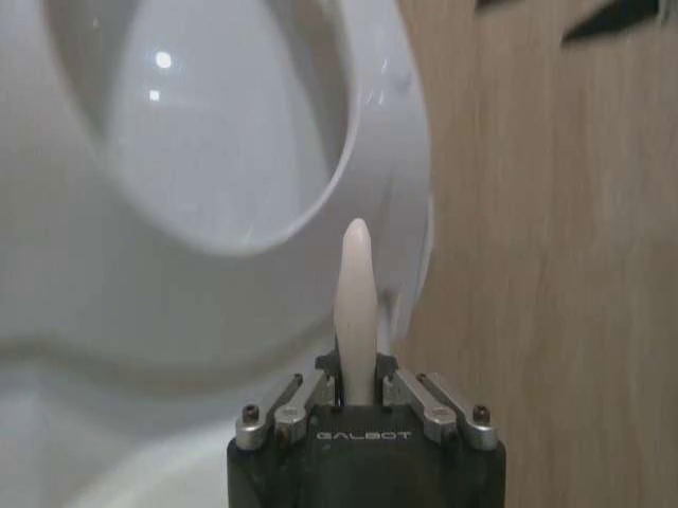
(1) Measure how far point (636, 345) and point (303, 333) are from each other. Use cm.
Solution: 61.2 cm.
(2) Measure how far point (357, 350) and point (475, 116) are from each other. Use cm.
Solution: 60.6 cm.
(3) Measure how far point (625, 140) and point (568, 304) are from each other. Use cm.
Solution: 22.7 cm.
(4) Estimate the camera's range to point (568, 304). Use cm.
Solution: 57.8 cm.
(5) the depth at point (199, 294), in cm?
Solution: 19.8 cm.
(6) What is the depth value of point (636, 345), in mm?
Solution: 558 mm.
